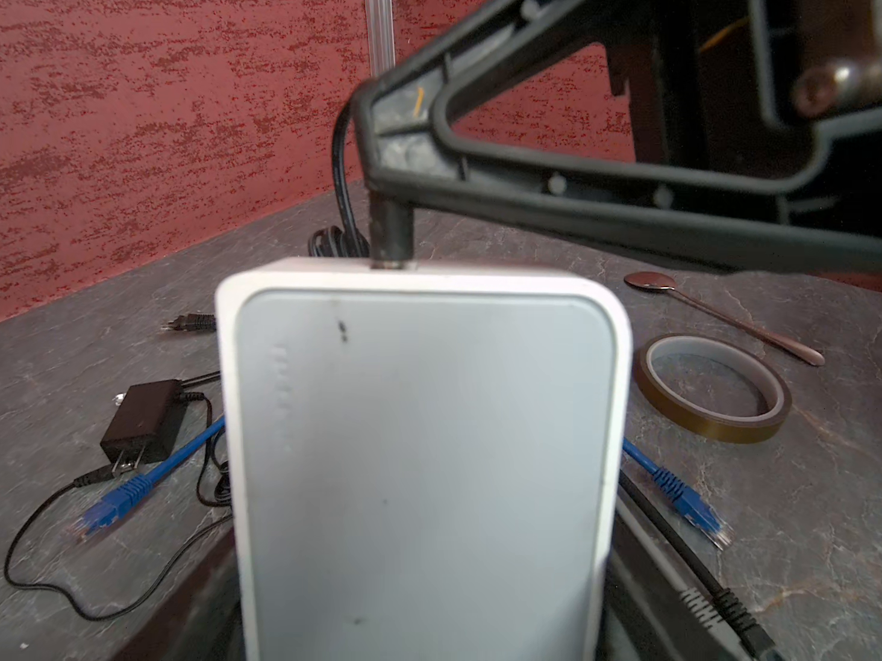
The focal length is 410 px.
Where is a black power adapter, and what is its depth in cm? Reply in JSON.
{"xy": [143, 428], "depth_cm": 26.5}
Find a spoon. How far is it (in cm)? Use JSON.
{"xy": [798, 348], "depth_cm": 32.8}
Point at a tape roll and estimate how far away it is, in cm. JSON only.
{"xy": [734, 428], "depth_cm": 26.1}
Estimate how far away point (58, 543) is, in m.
0.233
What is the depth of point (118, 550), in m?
0.228
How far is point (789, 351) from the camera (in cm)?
33.3
